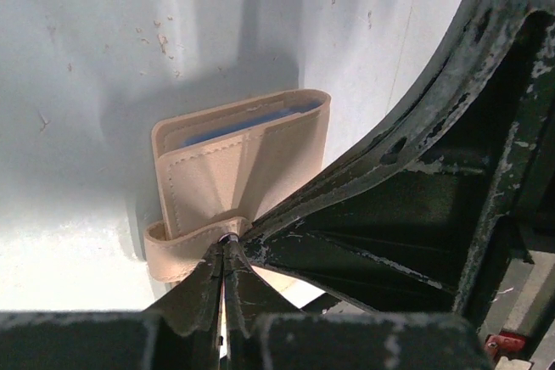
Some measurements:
How far from the tips of my gripper is the tan bifold card holder near (239, 150)?
Around 1.7in
